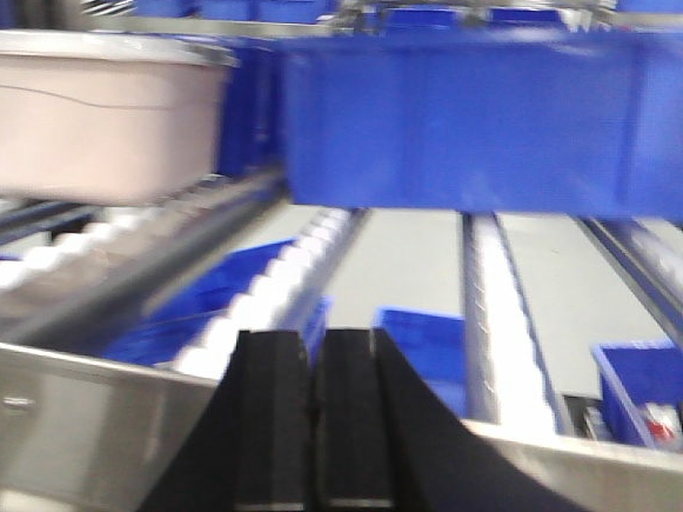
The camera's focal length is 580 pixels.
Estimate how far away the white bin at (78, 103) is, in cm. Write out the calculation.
Real span ~ 14.8 cm
Edges: (74, 200), (82, 33)
Span in the image = sqrt((82 - 74)**2 + (200 - 33)**2) = 167 px
Depth = focal length * real span / span in the image = 580 * 14.8 / 167 = 51.4 cm
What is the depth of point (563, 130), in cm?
52.0
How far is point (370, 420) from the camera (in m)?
0.087
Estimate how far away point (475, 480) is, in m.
0.069
